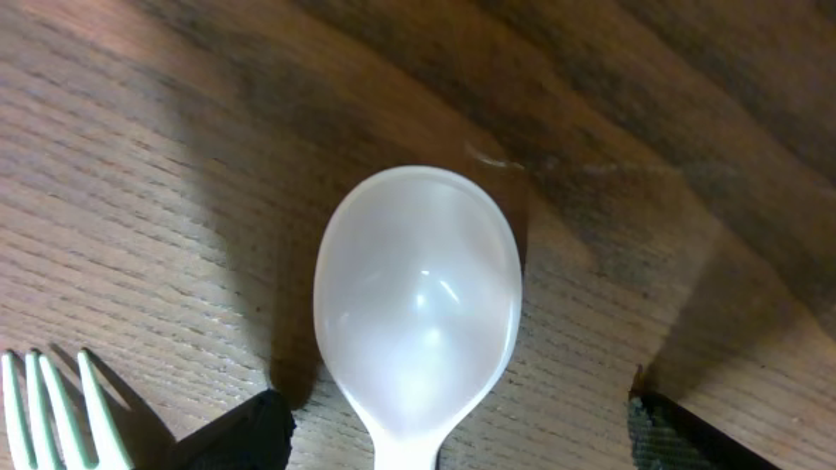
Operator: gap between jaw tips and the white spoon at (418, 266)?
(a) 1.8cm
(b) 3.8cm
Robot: b
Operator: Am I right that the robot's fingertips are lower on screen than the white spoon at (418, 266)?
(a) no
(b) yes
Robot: b
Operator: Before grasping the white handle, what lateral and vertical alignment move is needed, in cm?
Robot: 1.0cm left, 0.9cm down
